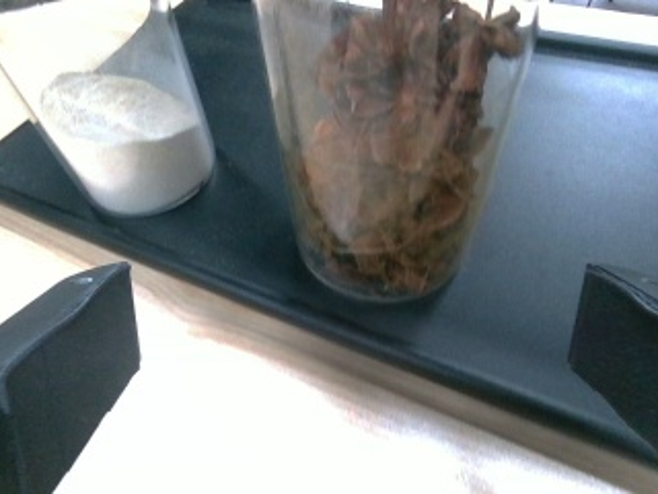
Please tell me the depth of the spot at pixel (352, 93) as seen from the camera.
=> 3.9 inches
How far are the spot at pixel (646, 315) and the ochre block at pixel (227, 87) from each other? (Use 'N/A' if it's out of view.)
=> N/A
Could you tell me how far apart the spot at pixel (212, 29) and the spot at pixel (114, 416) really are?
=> 9.0 inches
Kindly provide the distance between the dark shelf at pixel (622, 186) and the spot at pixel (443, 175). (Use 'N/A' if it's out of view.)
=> 4.2 inches
